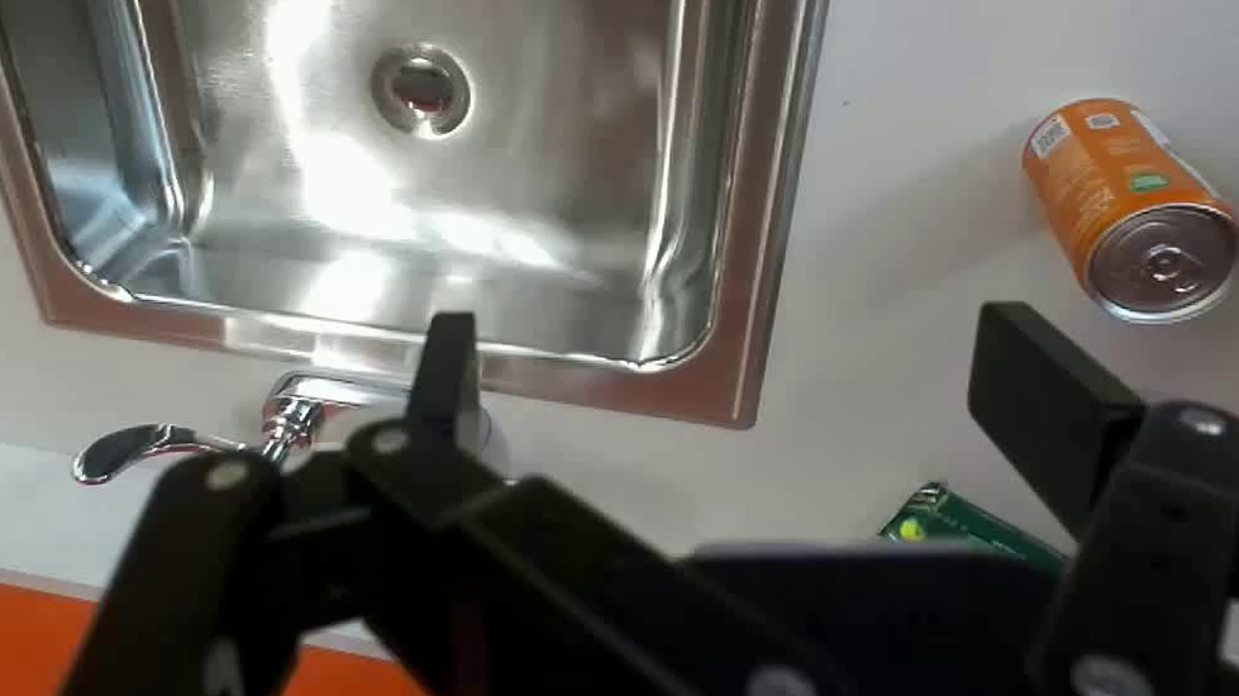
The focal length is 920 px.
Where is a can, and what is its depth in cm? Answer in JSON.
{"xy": [1142, 219], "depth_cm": 34.4}
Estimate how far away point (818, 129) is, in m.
0.458
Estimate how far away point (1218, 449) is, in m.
0.106
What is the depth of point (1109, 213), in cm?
35.2
